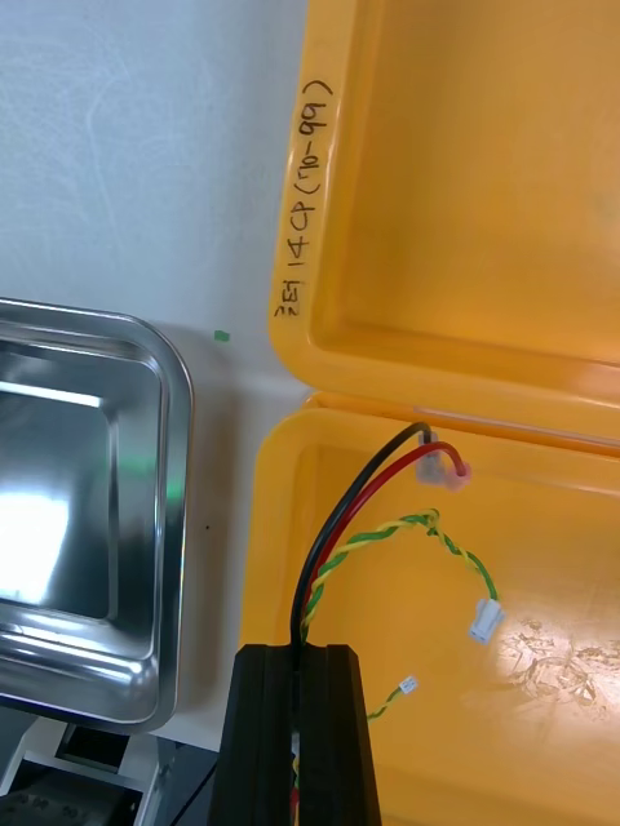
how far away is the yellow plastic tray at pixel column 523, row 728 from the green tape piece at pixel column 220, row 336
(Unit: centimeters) 28.7 cm.
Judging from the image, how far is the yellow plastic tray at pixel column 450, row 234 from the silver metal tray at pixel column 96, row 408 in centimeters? 20.6 cm.
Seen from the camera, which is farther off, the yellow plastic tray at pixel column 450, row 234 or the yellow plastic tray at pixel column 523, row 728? The yellow plastic tray at pixel column 523, row 728.
